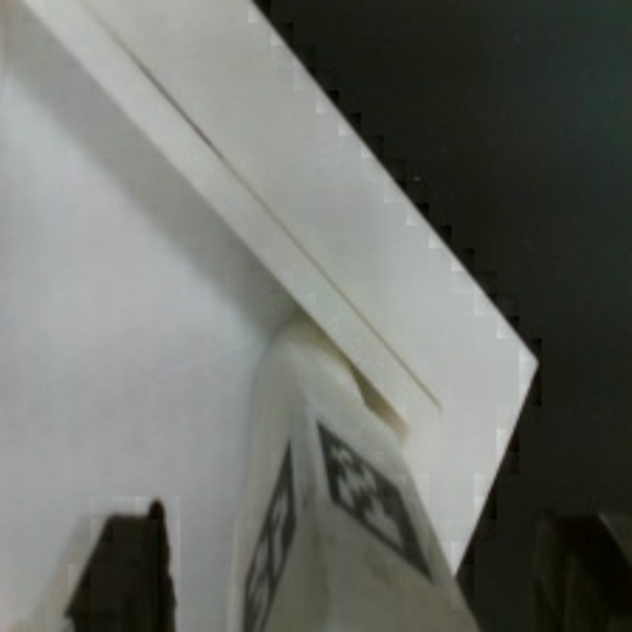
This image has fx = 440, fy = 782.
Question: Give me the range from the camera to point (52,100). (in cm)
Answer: Estimated at 12.4 cm.

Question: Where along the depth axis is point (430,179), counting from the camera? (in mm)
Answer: I'd say 143 mm.

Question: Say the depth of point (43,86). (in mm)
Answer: Depth: 124 mm.

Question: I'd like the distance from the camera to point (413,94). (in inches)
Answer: Approximately 5.5 in.

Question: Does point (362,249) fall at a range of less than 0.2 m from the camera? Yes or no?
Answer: Yes

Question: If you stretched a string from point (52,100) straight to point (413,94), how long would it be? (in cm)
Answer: About 10.5 cm apart.

